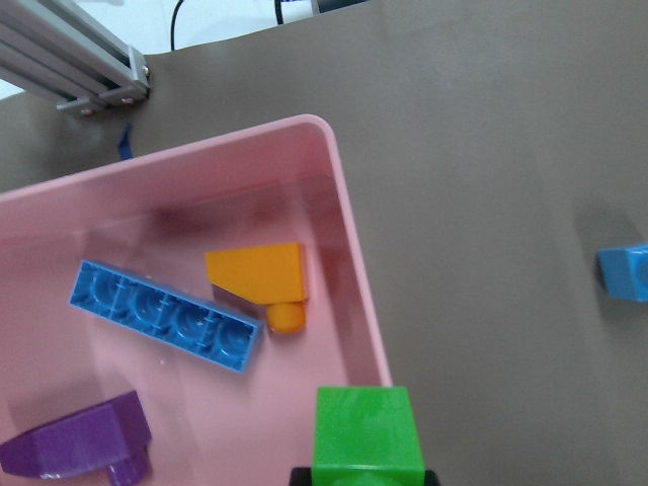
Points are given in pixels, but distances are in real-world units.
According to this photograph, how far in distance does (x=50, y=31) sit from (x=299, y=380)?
259mm

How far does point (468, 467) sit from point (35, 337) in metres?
0.329

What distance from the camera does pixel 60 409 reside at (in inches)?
13.81

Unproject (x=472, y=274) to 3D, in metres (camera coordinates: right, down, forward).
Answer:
(0.100, 0.023, 0.320)

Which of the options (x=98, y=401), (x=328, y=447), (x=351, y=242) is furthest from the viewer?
(x=98, y=401)

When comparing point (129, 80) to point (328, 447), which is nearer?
point (328, 447)

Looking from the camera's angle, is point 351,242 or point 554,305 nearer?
point 351,242

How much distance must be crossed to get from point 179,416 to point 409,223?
216mm

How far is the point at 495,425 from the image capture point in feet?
1.031

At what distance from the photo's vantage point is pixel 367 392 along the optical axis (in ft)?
0.495

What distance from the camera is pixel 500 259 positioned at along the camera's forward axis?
0.318 m

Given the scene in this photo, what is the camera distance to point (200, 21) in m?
0.460

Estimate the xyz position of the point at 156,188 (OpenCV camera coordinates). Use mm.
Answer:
(-104, -32, 289)

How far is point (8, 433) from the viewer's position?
0.356m

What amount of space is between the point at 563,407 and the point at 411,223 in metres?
0.158

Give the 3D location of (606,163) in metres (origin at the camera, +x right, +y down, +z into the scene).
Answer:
(0.188, -0.052, 0.312)

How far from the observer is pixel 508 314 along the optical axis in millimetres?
316

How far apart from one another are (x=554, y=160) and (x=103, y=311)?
0.321 meters

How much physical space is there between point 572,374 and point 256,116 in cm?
28.1

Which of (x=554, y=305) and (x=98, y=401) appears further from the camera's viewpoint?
(x=98, y=401)

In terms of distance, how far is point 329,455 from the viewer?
0.428 ft

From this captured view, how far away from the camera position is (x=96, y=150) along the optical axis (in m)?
0.356

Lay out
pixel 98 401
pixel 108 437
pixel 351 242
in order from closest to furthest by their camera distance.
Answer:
pixel 351 242, pixel 108 437, pixel 98 401
